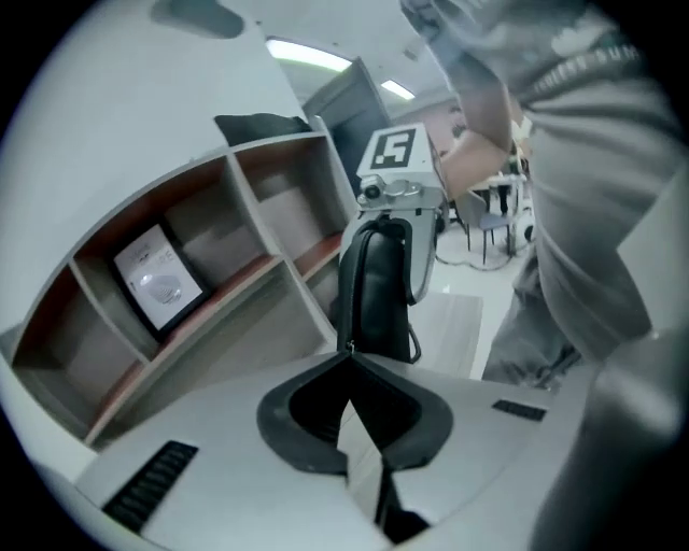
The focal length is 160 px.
I want to know how far point (345,182) is from the camera. [centimeters] Answer: Close to 41.4 centimeters.
Determine whether point (446,207) or point (320,252) is closer to the camera. Answer: Point (446,207), it seems.
Point (245,306) or point (473,300): which one is nearer the camera? Answer: Closer: point (245,306)
Guess how far point (349,140) is from the lens. [centimeters] Answer: It's 72.1 centimeters away.
